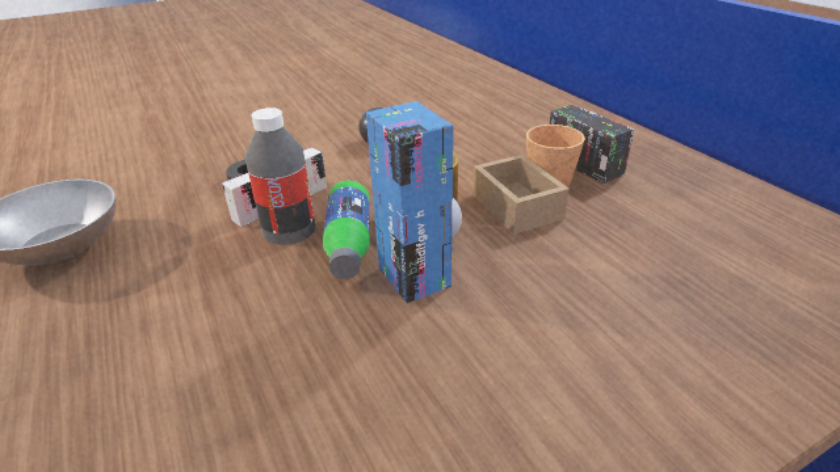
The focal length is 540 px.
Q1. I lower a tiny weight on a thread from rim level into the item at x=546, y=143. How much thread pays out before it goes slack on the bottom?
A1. 59mm.

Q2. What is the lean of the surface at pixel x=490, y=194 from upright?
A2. 0°.

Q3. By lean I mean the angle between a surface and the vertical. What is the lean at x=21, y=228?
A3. 49°.

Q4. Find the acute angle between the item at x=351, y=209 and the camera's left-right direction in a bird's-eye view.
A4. 86°.

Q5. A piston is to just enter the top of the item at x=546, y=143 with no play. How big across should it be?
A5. 66mm.

